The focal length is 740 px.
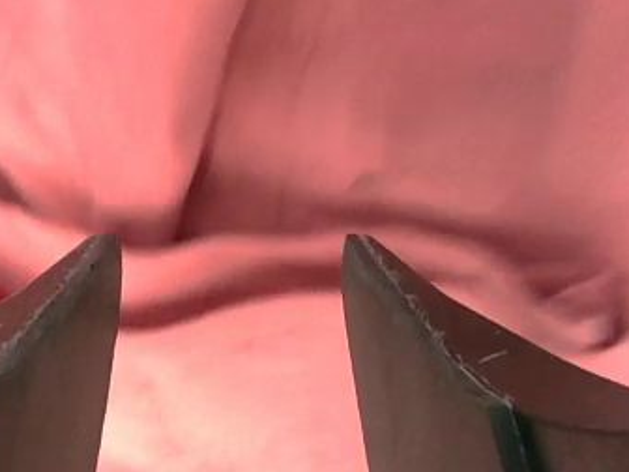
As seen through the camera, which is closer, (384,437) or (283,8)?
(384,437)

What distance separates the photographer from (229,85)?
0.187 m

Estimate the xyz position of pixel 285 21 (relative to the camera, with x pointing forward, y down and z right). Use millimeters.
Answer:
(176, -52, -7)

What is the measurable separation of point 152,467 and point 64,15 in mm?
150

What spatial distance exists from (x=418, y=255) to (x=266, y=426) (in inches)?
3.19

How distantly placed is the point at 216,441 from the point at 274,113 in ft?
0.370

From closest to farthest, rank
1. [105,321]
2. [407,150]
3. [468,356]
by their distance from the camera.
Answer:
[468,356], [105,321], [407,150]

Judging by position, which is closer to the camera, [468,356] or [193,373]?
[468,356]

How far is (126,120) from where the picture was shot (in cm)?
19.7

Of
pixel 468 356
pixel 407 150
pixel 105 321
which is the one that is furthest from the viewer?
pixel 407 150

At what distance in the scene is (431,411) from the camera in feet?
0.310

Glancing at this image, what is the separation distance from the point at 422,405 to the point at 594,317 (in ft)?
0.345

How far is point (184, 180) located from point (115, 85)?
0.033 m

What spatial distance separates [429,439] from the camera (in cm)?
9.5

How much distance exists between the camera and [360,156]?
0.186m

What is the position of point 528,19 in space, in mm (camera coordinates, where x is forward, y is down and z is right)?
(165, -48, 48)

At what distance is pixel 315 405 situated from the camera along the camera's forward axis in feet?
0.726

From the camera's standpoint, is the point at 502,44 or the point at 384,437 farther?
the point at 502,44

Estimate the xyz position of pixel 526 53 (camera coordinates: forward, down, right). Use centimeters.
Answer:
(16.8, -4.1, 4.8)

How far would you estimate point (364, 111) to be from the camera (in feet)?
0.592

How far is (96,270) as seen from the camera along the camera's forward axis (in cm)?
12.6

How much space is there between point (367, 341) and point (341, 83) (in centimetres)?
7.3

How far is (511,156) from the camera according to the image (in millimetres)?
178
